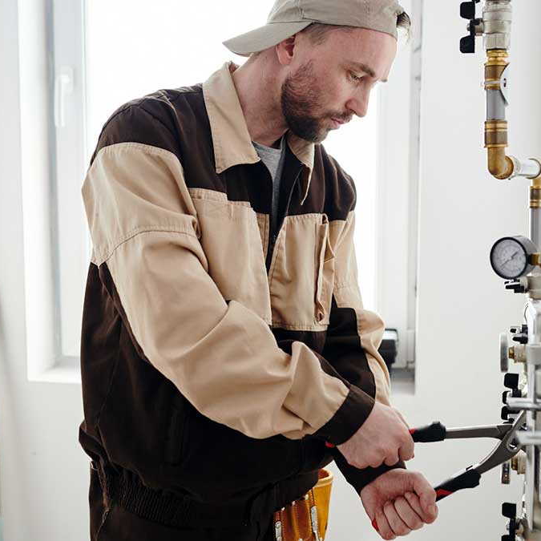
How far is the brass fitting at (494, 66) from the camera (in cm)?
126.5
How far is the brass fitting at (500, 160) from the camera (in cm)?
129.2
